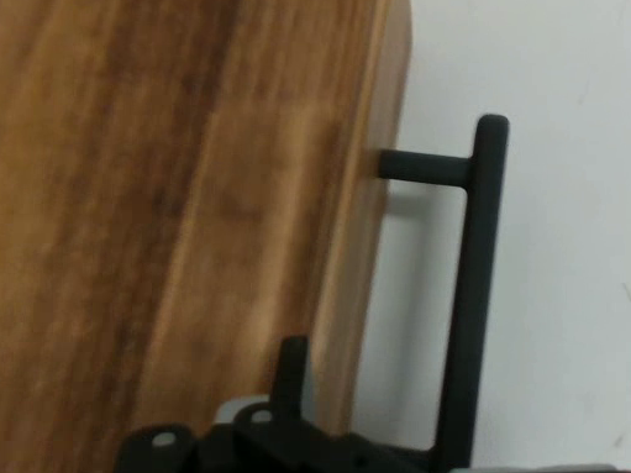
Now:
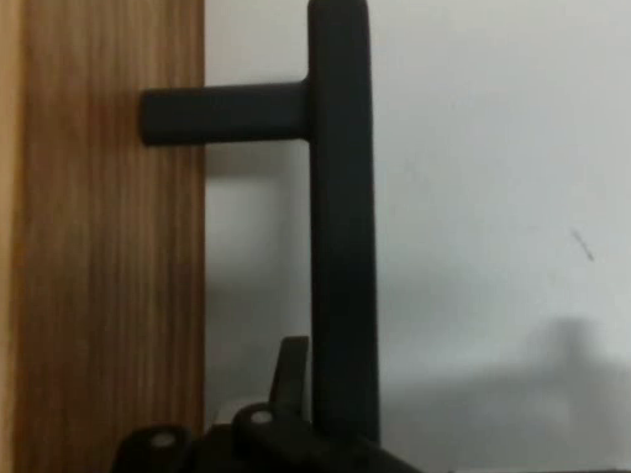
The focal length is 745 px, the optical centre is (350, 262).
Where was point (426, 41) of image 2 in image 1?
[547, 158]
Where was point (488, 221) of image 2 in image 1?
[571, 268]
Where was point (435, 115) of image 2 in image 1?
[546, 201]
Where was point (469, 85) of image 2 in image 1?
[570, 188]
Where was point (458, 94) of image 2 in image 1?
[563, 192]
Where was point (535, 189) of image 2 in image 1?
[603, 254]
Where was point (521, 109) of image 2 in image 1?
[600, 206]
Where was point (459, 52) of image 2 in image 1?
[567, 168]
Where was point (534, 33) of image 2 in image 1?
[613, 165]
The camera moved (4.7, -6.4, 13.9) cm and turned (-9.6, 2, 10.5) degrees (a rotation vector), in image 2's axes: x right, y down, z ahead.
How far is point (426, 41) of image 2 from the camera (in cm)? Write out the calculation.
In image 1: (547, 158)
Lens distortion: small
Without the rotation = (547, 158) rotated by (9.6, -2, -10.5) degrees = (493, -5)
Shift in x = 493 − 426 = 67 px
Pixels from centre = 493 − 350 = 143 px
Depth = (focal length × move right − pixels from centre × move ahead) ÷ shift = (745 × 4.7 − 143 × 13.9) ÷ 67 = (3501.5 − 1987.7) ÷ 67 = 1513.8 ÷ 67 = 22.6 cm
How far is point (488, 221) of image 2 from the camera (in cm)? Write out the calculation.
In image 1: (571, 268)
Lens distortion: small
Without the rotation = (571, 268) rotated by (9.6, -2, -10.5) degrees = (533, 105)
Shift in y = 105 − 221 = -116 px
Pixels from centre = 105 − 262 = -157 px
Depth = (focal length × move down − pixels from centre × move ahead) ÷ shift = (745 × (-6.4) − (-157) × 13.9) ÷ (-116) = (-4768 − (-2182.3)) ÷ (-116) = -2585.7 ÷ (-116) = 22.3 cm
